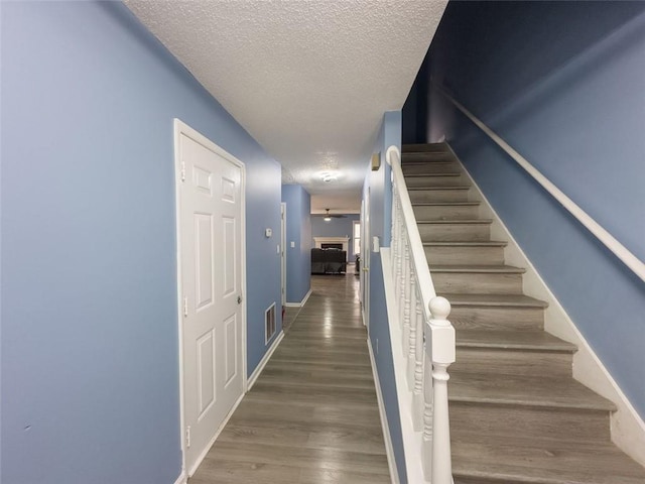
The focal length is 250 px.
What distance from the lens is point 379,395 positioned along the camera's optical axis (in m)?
2.18

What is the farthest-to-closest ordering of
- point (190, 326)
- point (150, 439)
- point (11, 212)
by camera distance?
point (190, 326)
point (150, 439)
point (11, 212)

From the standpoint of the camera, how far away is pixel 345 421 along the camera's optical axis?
1957mm

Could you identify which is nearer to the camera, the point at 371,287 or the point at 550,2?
the point at 550,2

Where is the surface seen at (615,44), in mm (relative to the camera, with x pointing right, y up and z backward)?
(1321, 889, -1140)

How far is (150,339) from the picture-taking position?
3.92ft

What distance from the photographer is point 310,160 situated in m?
3.23

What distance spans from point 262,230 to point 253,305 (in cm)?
82

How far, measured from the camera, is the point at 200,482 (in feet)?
4.82

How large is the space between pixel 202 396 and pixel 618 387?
2.20 metres

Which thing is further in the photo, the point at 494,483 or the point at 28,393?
the point at 494,483

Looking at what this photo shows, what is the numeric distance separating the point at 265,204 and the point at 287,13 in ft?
6.58

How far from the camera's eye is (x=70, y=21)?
0.84m

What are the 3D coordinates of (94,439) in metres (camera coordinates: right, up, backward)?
(-0.83, -0.71, -0.92)

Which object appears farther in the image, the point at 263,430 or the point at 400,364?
the point at 263,430

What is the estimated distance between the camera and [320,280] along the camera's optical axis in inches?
313

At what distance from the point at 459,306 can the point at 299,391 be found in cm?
162

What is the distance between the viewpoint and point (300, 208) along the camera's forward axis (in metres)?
5.05

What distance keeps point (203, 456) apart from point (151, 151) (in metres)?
1.86

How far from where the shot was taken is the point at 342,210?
10227mm

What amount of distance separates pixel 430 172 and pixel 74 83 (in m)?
2.87

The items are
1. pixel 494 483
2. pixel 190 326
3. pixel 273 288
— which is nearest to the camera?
pixel 494 483

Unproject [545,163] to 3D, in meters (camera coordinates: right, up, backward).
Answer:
(1.38, 0.48, -1.56)
